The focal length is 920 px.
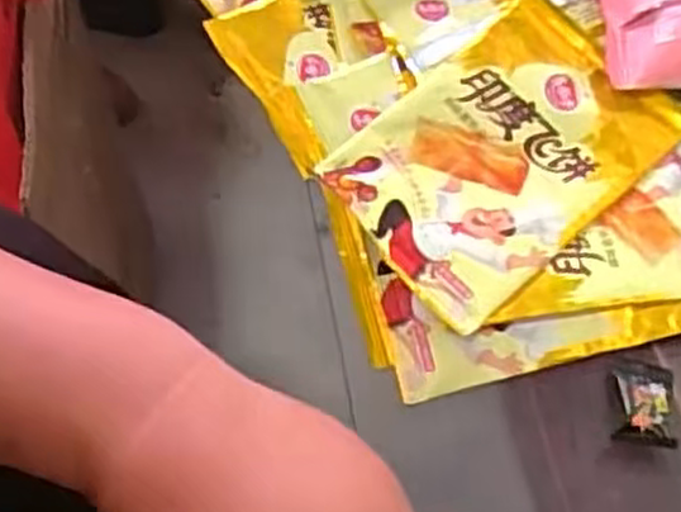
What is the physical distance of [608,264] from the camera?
0.39 m

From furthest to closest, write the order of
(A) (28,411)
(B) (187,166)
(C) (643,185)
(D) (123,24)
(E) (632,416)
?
1. (B) (187,166)
2. (D) (123,24)
3. (C) (643,185)
4. (E) (632,416)
5. (A) (28,411)

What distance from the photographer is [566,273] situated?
0.39m

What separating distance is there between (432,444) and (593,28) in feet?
1.68

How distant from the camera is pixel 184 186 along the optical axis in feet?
3.60

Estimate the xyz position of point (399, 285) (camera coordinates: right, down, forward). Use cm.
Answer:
(2.6, 1.3, 39.8)

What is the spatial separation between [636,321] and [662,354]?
1.9 cm

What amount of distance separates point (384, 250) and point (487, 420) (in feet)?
1.62

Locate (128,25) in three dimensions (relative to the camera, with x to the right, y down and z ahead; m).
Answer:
(-0.215, -0.233, 0.923)

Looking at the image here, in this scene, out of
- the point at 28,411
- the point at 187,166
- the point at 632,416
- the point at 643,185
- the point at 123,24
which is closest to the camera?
the point at 28,411

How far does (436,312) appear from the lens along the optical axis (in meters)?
0.39

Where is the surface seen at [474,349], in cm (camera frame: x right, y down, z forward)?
(5.6, 3.9, 38.9)

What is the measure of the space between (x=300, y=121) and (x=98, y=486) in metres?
0.22

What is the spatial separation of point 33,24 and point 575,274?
425 mm

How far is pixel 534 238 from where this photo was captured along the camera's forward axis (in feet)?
1.29

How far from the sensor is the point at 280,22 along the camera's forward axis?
0.47 m

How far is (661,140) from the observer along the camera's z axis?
417 millimetres

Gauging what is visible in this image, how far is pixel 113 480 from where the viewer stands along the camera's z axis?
0.935 ft

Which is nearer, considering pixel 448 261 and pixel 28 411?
pixel 28 411

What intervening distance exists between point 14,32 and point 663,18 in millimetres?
407

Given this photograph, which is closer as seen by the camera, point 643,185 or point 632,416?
point 632,416

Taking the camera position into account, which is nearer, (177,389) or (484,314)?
(177,389)

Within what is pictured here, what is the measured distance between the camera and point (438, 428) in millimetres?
866
